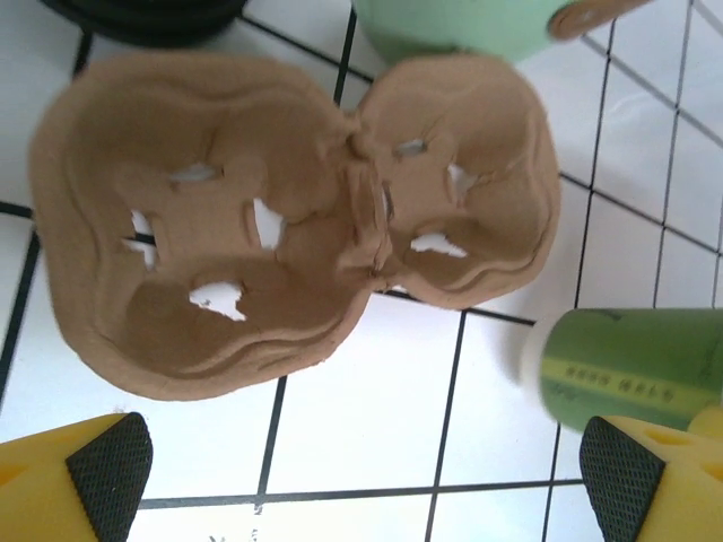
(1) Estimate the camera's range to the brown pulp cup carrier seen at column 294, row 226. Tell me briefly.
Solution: Around 192 mm.
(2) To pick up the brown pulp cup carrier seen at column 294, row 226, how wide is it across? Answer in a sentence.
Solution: My estimate is 102 mm.
